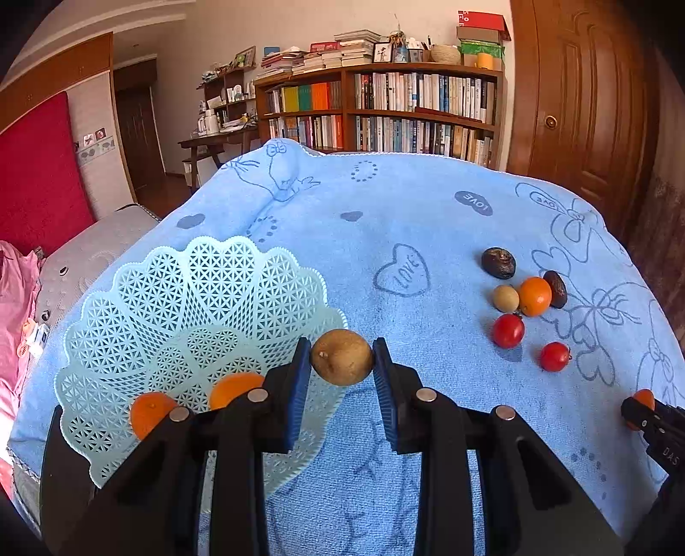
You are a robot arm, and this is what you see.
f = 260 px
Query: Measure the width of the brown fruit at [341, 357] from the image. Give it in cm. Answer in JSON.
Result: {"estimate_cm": 2.7}
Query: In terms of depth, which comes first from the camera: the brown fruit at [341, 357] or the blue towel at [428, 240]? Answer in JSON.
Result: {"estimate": "brown fruit"}
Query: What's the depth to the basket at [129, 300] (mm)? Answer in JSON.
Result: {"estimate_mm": 179}
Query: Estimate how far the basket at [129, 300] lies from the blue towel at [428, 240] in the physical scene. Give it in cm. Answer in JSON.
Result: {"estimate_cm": 32.6}
